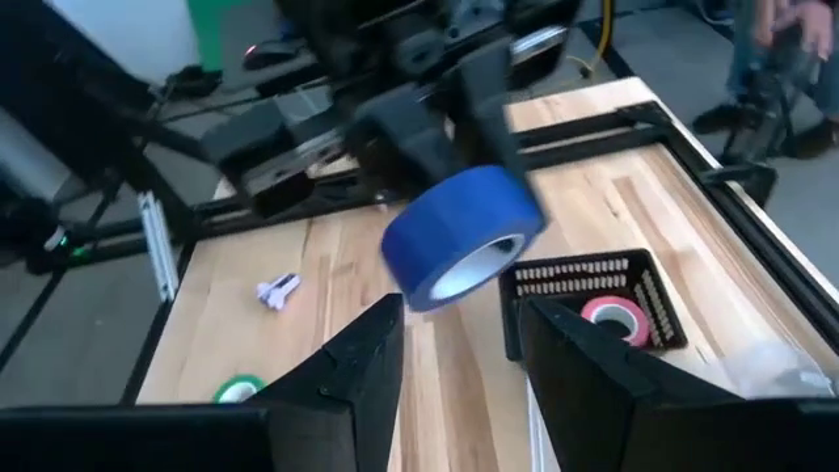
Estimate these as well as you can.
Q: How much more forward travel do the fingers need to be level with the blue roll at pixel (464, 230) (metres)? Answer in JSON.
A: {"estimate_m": 0.035}
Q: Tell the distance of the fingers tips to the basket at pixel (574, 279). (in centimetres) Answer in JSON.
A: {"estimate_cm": 38.1}
